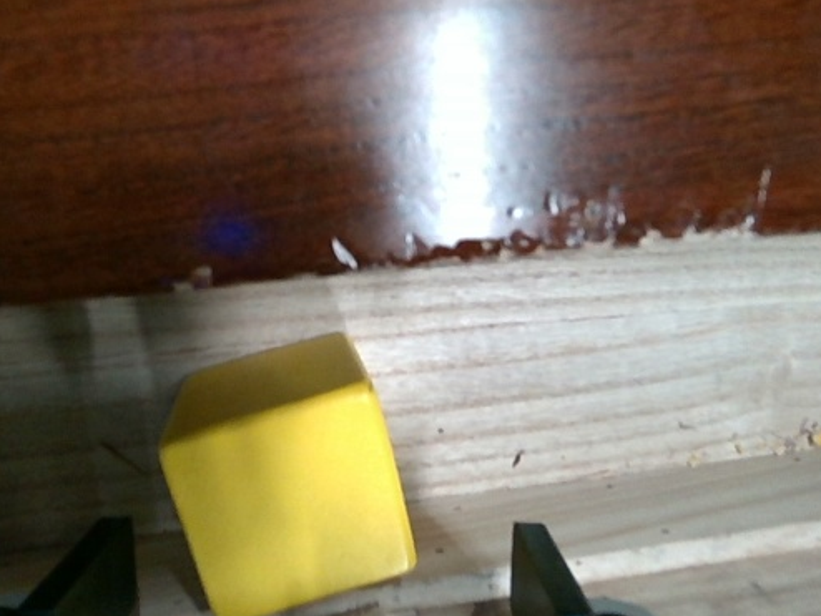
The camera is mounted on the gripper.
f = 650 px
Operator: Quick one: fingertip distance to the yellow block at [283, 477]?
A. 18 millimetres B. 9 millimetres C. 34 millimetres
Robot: C
